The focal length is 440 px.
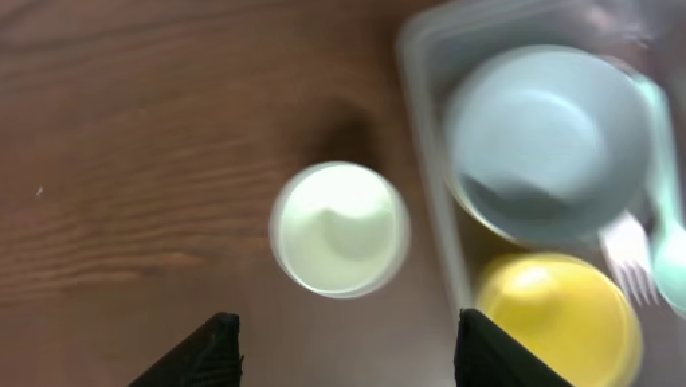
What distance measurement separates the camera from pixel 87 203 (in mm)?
375

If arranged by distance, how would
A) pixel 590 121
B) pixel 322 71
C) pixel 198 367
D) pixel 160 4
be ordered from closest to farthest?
pixel 198 367 < pixel 590 121 < pixel 322 71 < pixel 160 4

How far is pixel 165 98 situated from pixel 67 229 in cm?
14.3

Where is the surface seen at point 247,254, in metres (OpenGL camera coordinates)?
(-0.076, -0.049, -0.349)

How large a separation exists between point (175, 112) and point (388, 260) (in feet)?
0.760

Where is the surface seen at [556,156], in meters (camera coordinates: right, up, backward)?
(0.147, 0.026, -0.300)

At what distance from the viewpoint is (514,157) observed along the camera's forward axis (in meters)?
0.305

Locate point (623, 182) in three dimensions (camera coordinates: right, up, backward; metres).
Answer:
(0.171, 0.007, -0.265)

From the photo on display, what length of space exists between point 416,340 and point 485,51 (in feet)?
0.727

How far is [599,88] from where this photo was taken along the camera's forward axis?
0.894 ft

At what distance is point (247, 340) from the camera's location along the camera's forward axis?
0.344 m

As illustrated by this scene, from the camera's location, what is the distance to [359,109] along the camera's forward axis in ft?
1.124

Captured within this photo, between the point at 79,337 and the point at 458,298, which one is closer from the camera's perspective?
the point at 458,298

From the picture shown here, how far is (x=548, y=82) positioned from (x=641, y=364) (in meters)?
0.201

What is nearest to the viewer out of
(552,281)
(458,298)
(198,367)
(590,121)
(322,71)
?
(198,367)

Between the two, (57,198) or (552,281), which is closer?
(552,281)

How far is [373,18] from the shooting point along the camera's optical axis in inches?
13.61

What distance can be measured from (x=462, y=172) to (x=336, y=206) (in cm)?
9.7

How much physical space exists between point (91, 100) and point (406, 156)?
28.1cm

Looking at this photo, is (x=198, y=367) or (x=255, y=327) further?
(x=255, y=327)

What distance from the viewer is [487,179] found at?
1.013 ft

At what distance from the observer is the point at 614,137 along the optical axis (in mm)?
278

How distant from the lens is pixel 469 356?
7.5 cm
